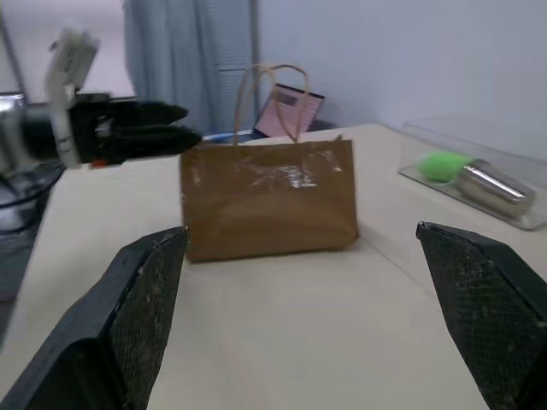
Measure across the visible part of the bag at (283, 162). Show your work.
Physical size ≈ 18.9 cm
Edge pixels: (181, 170), (352, 158)
Size in the image = √((352 - 181)² + (170 - 158)²) = 171 px
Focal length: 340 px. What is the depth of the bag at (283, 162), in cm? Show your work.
Depth = focal length × physical size / size in the image = 340 × 18.9 / 171 = 37.6 cm
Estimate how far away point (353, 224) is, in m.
0.391
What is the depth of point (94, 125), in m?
0.269
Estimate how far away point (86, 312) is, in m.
0.061
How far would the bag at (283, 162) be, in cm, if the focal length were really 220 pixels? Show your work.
Depth = focal length × physical size / size in the image = 220 × 18.9 / 171 = 24.3 cm
